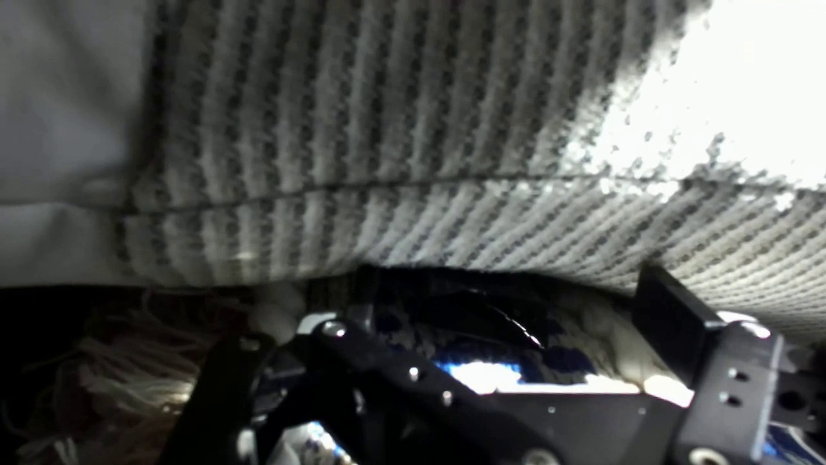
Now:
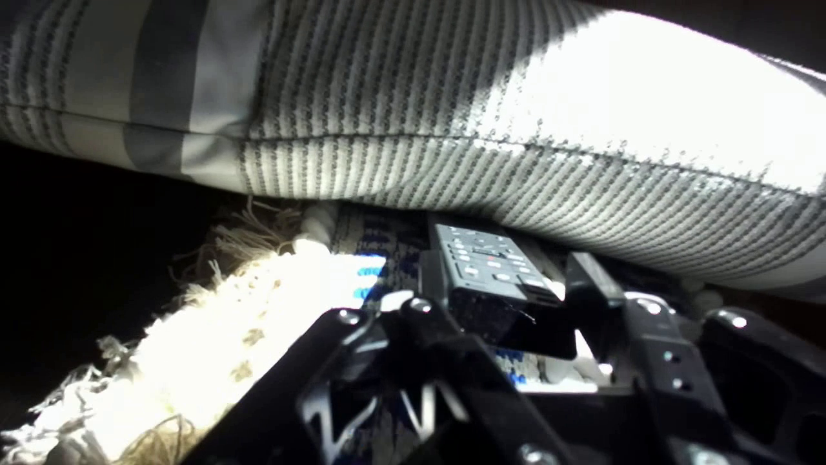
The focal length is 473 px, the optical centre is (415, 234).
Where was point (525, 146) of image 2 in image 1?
[683, 183]
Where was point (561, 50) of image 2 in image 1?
[748, 0]
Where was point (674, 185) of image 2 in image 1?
out of view
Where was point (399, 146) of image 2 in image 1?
[457, 199]
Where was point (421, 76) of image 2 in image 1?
[504, 56]
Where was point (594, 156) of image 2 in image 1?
[797, 194]
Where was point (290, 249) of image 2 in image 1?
hidden
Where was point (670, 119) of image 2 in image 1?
out of view
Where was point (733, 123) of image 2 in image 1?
out of view
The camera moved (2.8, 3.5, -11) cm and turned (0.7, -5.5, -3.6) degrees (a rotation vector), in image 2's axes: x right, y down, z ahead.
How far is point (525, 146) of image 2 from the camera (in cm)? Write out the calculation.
In image 1: (683, 183)
Lens distortion: small
Corrected for the turn = (683, 183) rotated by (-0.7, 5.5, 3.6) degrees = (749, 205)
Shift in x = 749 - 525 = 224 px
Pixels from centre = 749 - 415 = 334 px
Depth = (focal length * move right - pixels from centre * move ahead) / shift = (473 * 2.8 - 334 * (-11)) / 224 = (1324.4 - (-3674)) / 224 = 4998.4 / 224 = 22.3 cm
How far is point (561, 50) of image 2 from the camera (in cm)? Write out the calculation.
In image 1: (748, 0)
Lens distortion: small
Corrected for the turn = (748, 0) rotated by (-0.7, 5.5, 3.6) degrees = (834, 13)
Shift in x = 834 - 561 = 273 px
Pixels from centre = 834 - 415 = 419 px
Depth = (focal length * move right - pixels from centre * move ahead) / shift = (473 * 2.8 - 419 * (-11)) / 273 = (1324.4 - (-4609)) / 273 = 5933.4 / 273 = 21.7 cm
